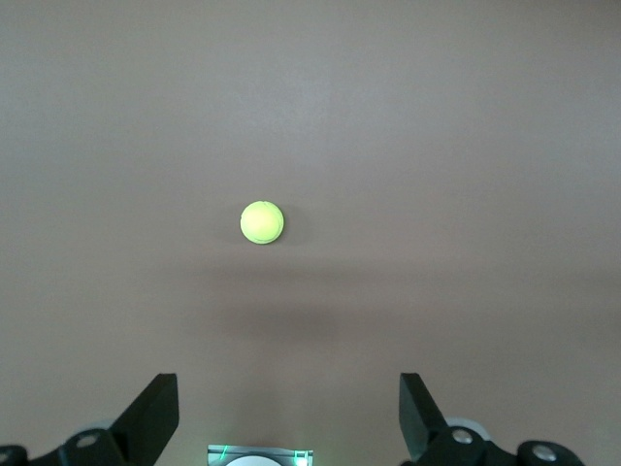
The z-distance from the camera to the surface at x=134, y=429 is 115 millimeters.
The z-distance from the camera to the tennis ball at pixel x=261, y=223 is 564 millimeters.
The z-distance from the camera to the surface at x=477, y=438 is 100 millimeters.
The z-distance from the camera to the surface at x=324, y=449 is 691 millimeters.
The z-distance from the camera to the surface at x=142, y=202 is 611 millimeters.
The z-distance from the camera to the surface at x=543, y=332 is 653 millimeters.
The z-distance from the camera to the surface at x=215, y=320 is 647 millimeters.
